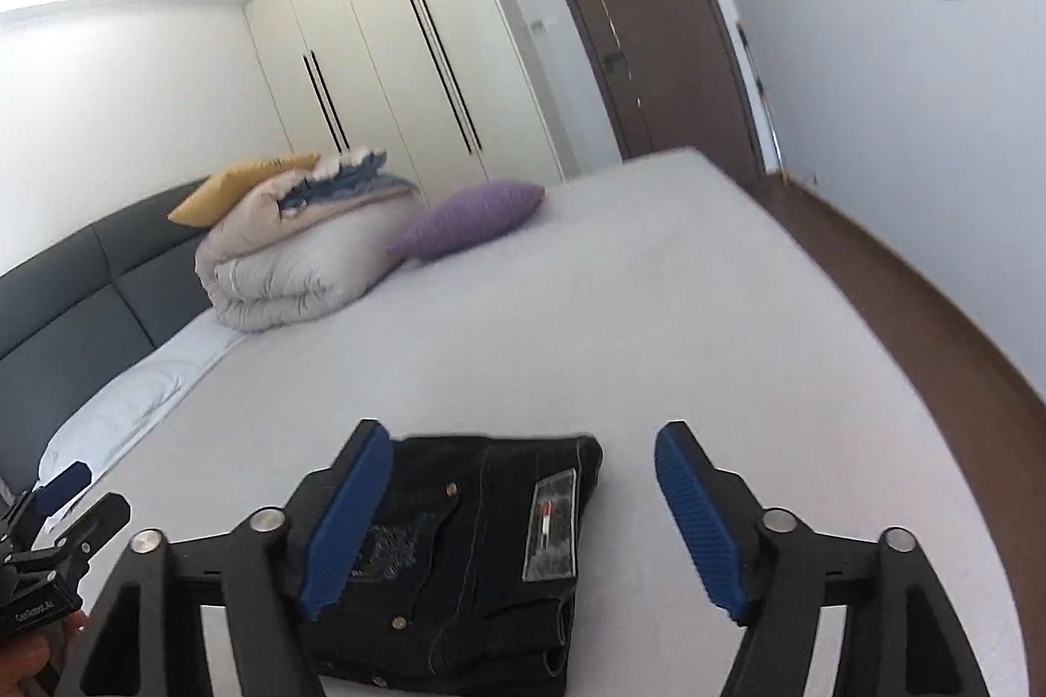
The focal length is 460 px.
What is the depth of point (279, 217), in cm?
118.9
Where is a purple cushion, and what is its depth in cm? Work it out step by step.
Location: (482, 213)
Endpoints: (393, 243), (544, 192)
Apparent size = sqrt((544 - 393)^2 + (243 - 192)^2) = 159 px
Real size: about 46.7 cm
Depth = focal length * real size / apparent size = 460 * 46.7 / 159 = 135.1 cm
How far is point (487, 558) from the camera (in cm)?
31.8
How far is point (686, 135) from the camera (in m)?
2.593
